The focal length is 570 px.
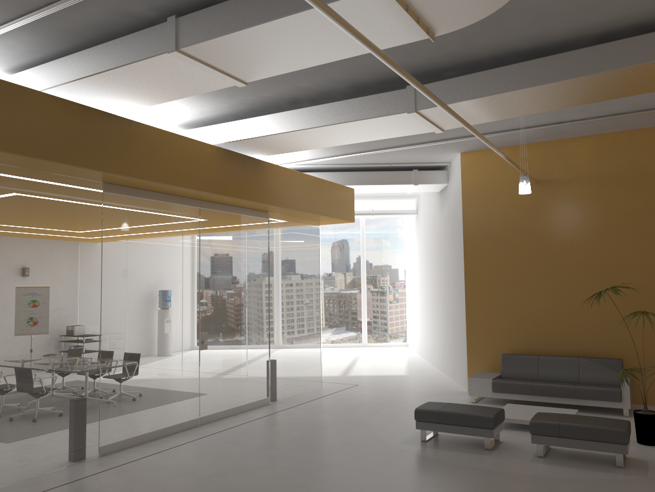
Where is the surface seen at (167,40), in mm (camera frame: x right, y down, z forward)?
(-1450, -1855, 5134)

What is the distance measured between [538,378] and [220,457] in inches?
219

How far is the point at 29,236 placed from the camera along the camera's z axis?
6.10m

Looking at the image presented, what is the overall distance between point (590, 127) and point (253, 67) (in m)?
6.24

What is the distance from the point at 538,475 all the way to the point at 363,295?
12.9m

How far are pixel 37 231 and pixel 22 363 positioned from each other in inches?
55.5

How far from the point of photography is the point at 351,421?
326 inches

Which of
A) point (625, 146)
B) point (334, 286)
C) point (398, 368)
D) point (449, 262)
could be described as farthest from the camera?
point (334, 286)

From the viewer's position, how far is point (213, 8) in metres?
4.90

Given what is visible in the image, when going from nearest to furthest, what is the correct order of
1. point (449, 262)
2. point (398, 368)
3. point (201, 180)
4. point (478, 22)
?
point (478, 22), point (201, 180), point (449, 262), point (398, 368)

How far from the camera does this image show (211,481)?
19.0 feet

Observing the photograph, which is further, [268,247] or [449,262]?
[449,262]

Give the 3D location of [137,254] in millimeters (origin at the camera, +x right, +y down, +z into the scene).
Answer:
(-2472, 112, 7369)

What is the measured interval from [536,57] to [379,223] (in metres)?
12.6

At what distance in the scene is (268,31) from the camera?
188 inches

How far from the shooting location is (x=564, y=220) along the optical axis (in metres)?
9.87

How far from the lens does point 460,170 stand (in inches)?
430

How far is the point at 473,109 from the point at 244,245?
14.2ft

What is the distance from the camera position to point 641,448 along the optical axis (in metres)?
6.73

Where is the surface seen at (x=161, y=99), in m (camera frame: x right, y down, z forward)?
(-1.88, -1.66, 6.43)

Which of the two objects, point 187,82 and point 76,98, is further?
point 76,98

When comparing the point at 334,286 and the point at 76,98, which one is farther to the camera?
the point at 334,286

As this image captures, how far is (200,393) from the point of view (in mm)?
8249
